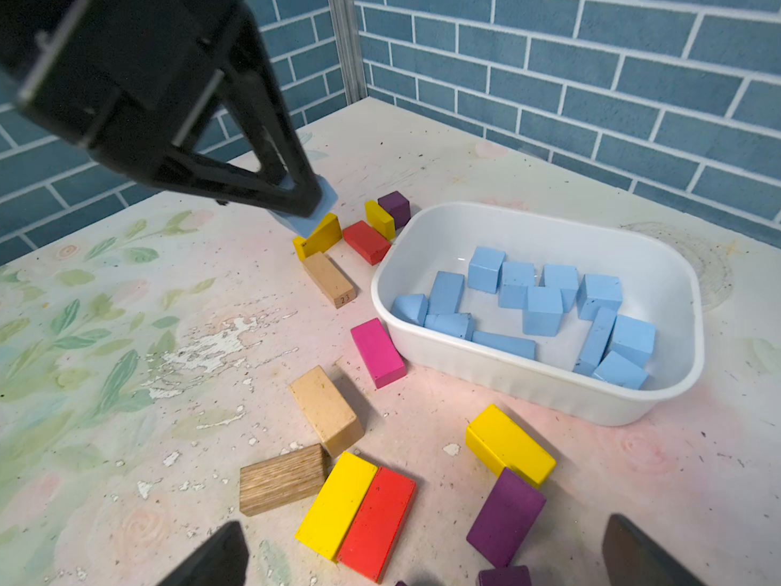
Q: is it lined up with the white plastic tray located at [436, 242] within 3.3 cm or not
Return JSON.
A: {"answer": true}
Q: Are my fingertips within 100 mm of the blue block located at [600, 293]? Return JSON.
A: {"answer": false}
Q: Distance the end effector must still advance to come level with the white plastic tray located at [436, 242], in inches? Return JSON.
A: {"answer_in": 12.8}
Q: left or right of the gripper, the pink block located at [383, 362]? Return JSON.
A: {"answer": "left"}
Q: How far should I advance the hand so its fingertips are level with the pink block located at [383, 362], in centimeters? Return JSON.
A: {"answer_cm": 20.5}
